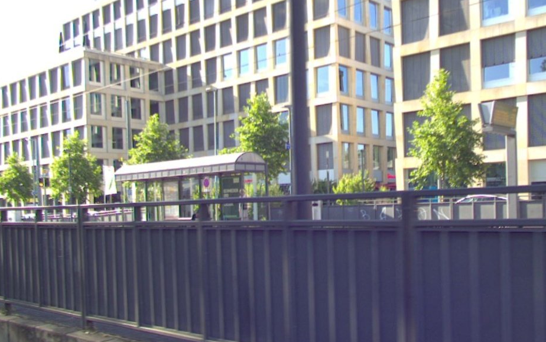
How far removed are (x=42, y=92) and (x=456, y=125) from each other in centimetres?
5931

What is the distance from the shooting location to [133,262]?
395cm

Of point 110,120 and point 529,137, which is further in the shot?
point 110,120

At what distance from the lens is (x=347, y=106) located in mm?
58967

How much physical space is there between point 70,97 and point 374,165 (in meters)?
35.9

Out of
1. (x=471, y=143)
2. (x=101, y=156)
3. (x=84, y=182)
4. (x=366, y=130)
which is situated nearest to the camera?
(x=471, y=143)

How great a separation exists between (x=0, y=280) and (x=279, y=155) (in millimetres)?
33991

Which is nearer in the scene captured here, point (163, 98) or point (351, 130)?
point (351, 130)

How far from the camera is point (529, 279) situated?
7.30 ft

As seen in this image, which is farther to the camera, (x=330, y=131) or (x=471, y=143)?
(x=330, y=131)

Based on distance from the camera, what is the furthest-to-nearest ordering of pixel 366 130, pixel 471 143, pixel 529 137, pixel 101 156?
1. pixel 101 156
2. pixel 366 130
3. pixel 529 137
4. pixel 471 143

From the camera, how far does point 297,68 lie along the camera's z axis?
3254 mm

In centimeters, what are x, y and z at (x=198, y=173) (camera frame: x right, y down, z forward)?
(-300, 11, 2403)

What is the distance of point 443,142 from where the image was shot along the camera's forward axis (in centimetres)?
3000

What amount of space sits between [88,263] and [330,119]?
179 ft

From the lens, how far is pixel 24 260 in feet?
16.6

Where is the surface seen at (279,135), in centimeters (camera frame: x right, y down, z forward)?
(42, -223, 3946)

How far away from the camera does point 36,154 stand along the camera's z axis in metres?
63.6

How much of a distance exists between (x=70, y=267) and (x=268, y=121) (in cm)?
3516

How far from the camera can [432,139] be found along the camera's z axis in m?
30.8

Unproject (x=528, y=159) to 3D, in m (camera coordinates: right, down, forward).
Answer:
(14.97, -0.66, 34.20)

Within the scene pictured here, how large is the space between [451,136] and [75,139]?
3853 centimetres

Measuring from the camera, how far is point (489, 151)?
1425 inches
